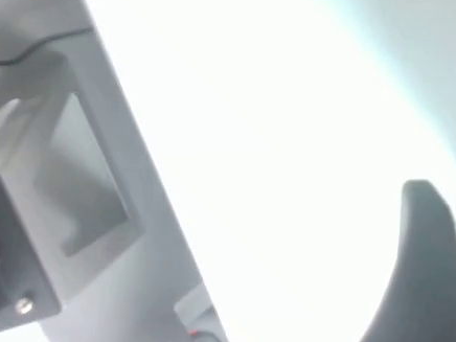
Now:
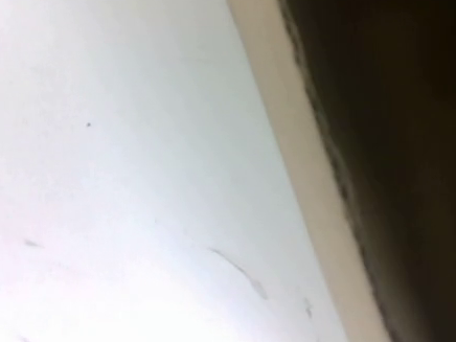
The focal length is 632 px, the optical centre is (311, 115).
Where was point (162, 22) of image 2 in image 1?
out of view
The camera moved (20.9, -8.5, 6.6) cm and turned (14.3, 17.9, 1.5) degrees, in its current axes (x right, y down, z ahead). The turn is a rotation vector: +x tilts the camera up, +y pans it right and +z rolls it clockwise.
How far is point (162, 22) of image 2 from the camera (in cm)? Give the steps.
Same point in image 1: out of view, so can't triangulate
Depth by eye ~ 20.5 cm
